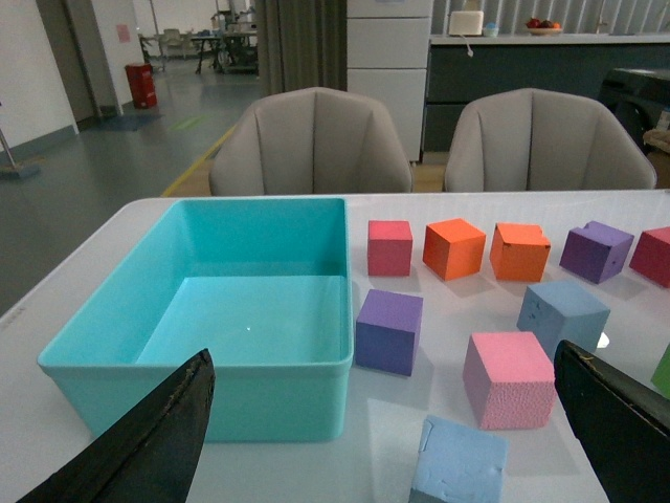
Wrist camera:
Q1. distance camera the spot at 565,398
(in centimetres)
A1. 9.5 centimetres.

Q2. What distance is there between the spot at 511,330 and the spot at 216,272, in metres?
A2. 0.401 metres.

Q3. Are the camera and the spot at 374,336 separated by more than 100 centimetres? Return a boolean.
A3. False

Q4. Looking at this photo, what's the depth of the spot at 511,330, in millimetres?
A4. 490 millimetres.

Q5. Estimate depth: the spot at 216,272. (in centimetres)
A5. 60.4 centimetres.

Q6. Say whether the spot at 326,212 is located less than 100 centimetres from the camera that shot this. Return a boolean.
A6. True

